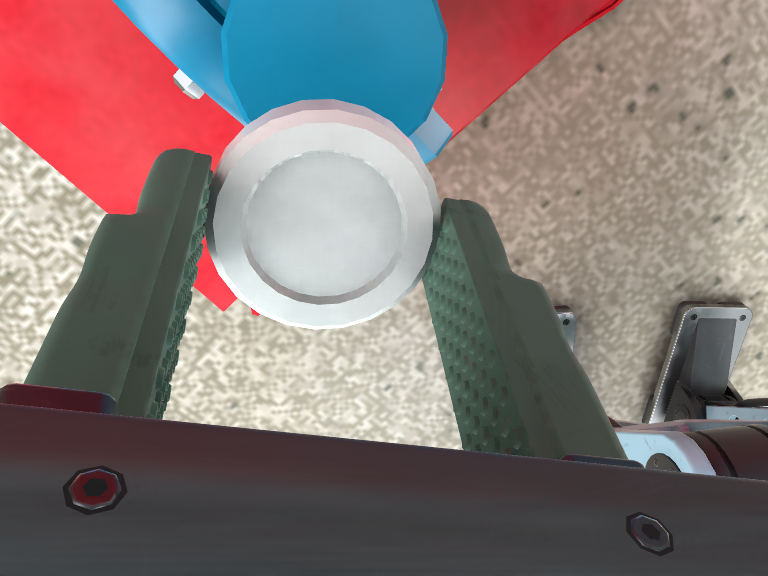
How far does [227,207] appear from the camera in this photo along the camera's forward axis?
13.9 centimetres

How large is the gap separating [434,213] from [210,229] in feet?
0.150

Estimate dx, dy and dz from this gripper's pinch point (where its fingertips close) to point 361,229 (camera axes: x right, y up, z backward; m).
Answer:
(0.008, -0.003, 0.005)

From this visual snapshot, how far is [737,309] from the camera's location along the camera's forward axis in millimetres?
861

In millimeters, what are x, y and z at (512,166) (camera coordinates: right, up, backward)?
(140, 132, -764)

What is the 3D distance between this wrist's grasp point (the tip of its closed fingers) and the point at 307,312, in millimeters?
21

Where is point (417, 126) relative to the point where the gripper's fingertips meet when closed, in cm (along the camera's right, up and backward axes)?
(2.2, 2.9, -4.0)

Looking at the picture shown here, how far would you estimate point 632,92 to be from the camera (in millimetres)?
742

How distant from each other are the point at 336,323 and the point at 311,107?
0.153 ft

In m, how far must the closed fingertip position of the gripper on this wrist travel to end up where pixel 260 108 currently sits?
0.048

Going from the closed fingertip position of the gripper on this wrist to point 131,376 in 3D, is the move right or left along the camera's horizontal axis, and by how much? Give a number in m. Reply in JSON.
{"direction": "left", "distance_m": 0.018}

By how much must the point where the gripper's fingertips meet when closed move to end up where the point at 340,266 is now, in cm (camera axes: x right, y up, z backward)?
(0.4, -1.1, 0.2)

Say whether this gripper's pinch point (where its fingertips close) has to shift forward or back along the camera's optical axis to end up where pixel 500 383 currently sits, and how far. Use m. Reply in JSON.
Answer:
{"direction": "back", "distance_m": 0.045}

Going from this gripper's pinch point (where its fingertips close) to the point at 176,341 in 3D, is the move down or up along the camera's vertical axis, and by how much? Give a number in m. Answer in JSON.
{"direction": "down", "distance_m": 0.024}

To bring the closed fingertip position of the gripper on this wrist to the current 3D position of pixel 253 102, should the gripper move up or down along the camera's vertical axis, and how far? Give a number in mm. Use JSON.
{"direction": "up", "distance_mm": 33}

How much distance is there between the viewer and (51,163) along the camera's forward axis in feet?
1.336

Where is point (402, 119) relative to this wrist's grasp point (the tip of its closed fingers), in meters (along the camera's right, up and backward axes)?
(0.018, 0.030, -0.037)

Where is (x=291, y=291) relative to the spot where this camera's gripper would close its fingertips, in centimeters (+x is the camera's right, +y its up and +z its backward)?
(-0.7, -1.6, 0.1)

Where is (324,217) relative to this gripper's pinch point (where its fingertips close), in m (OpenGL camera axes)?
(0.001, -0.001, 0.007)

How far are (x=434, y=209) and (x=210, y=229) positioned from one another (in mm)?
46
